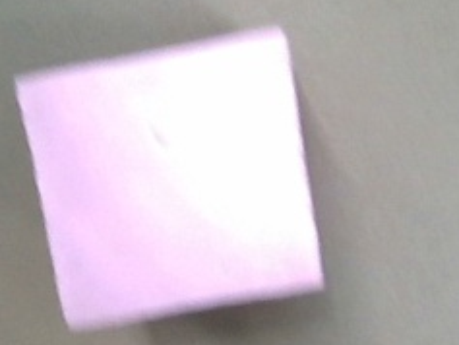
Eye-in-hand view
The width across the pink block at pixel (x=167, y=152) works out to 6.2 centimeters.
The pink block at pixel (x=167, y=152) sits 17.3 centimeters from the camera.
